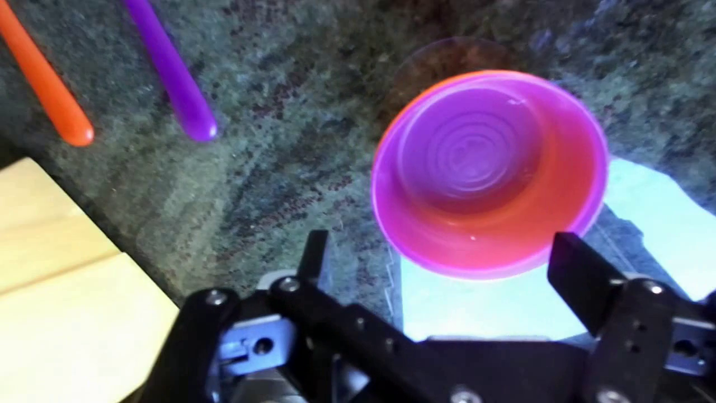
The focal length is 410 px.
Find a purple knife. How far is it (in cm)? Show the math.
Position in the image: (194, 116)
Edges: (159, 74), (183, 62)
Span in the image = √((183 − 159)² + (74 − 62)²) = 27 px
True span ≈ 1.6 cm
Depth = focal length × true span ÷ span in the image = 410 × 1.6 ÷ 27 = 24.3 cm
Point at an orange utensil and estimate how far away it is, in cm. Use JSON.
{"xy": [63, 111], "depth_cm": 25.7}
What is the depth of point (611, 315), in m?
0.095
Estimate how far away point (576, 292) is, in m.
0.140
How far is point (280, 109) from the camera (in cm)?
25.5
